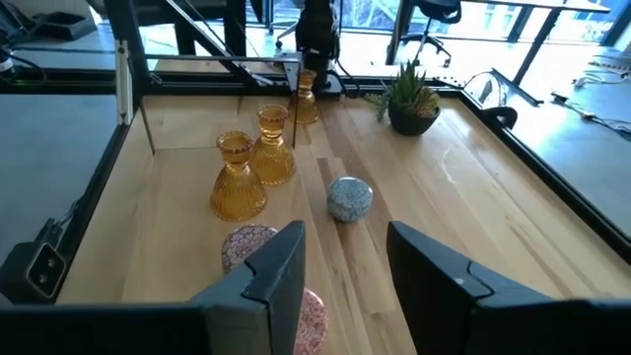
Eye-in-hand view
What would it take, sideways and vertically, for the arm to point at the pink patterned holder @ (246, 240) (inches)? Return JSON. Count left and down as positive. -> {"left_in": 3.3, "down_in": 4.3}
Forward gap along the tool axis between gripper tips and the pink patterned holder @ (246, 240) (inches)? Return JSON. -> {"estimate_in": 6.7}
